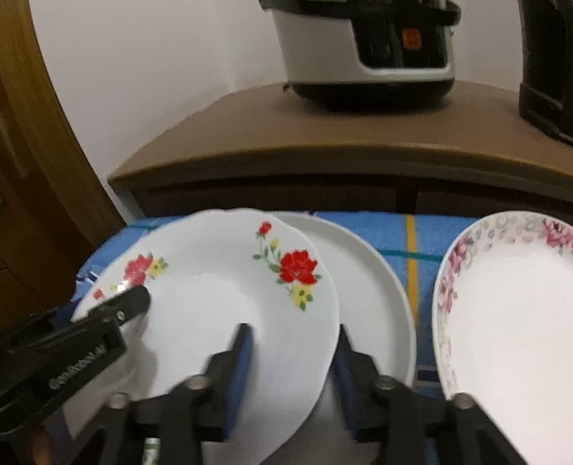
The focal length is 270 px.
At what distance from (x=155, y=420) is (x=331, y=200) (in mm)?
219

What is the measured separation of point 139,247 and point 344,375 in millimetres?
167

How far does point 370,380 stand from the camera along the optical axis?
76 mm

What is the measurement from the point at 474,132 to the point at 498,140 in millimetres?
24

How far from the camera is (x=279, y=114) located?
316mm

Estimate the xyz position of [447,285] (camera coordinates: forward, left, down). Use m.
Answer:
(0.115, -0.080, 0.024)

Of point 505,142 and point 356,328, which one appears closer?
point 356,328

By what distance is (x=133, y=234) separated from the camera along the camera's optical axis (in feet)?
0.856

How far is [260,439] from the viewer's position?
7.5cm

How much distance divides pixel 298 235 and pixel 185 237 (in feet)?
0.277

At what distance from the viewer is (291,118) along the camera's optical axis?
11.39 inches

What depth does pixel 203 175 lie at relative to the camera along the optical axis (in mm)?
271

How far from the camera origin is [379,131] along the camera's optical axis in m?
0.215

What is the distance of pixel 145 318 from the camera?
158mm

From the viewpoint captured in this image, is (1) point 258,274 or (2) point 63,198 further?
(2) point 63,198

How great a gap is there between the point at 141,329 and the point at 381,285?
6.14 inches

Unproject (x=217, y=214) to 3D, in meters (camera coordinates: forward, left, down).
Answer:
(0.180, 0.047, -0.013)

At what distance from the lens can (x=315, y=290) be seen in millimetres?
122

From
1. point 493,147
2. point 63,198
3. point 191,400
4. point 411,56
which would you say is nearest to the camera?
point 191,400

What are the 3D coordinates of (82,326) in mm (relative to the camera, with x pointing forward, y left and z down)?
(85, 88, 37)

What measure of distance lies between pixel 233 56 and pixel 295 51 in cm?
39.6

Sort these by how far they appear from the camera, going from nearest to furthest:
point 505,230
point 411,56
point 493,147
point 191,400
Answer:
1. point 191,400
2. point 505,230
3. point 493,147
4. point 411,56

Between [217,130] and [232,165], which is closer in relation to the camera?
[232,165]
